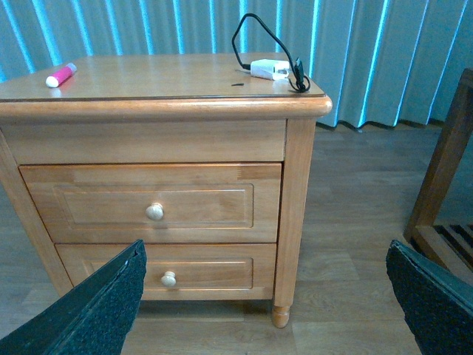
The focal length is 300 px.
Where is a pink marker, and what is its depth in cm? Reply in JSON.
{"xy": [64, 73], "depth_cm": 45.8}
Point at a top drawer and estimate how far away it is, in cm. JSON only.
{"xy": [242, 140], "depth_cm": 38.5}
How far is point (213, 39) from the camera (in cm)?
131.3
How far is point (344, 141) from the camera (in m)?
1.381
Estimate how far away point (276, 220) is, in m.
0.454
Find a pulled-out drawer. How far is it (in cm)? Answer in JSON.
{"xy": [176, 203], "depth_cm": 44.0}
